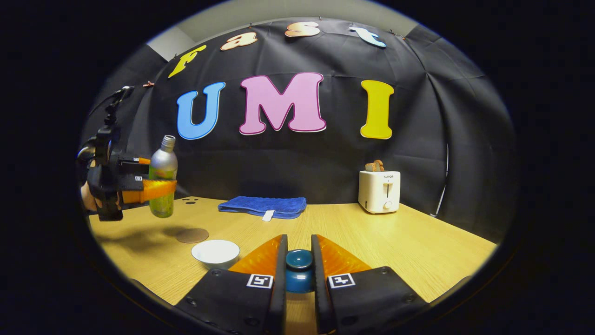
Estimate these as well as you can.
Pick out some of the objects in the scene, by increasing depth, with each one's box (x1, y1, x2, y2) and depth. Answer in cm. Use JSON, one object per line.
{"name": "brown round coaster", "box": [176, 228, 209, 243], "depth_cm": 28.8}
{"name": "white toaster", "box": [358, 171, 400, 214], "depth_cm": 43.6}
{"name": "blue towel", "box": [218, 196, 306, 219], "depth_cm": 54.9}
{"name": "yellow letter", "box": [360, 80, 394, 139], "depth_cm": 55.3}
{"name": "pink letter", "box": [239, 72, 326, 135], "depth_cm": 56.0}
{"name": "blue letter", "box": [177, 82, 225, 140], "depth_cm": 63.1}

